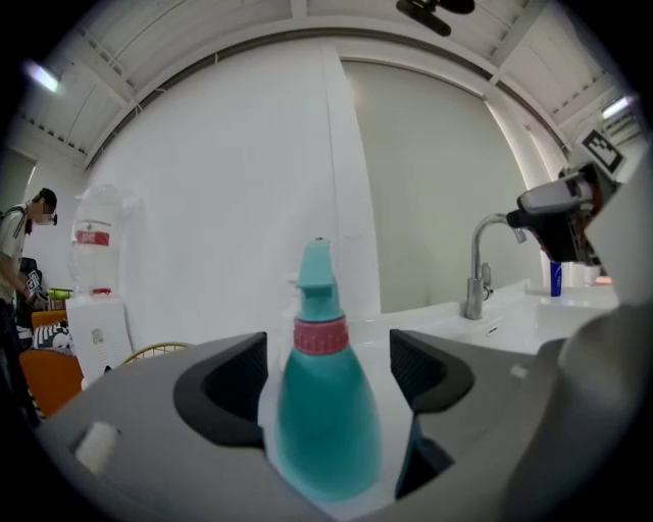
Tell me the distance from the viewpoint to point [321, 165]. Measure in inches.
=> 15.3 in.
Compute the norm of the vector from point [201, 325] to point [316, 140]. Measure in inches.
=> 25.5 in.
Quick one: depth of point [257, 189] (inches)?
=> 15.1 in.
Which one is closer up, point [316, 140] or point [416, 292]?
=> Point [316, 140].
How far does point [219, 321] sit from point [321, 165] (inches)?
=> 20.2 in.
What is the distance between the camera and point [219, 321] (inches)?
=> 13.8 in.
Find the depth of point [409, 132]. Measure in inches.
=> 23.2 in.
